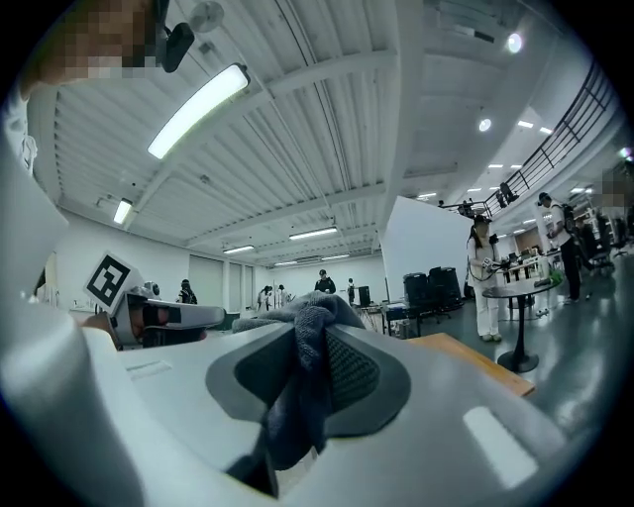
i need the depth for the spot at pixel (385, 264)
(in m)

approx. 3.58 meters

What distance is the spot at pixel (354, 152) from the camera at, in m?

approx. 1.73 meters

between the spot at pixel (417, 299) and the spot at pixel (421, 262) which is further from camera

the spot at pixel (421, 262)

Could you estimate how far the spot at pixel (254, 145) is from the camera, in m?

approx. 1.49 meters

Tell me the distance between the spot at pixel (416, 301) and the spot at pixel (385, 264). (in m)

approx. 1.15 meters

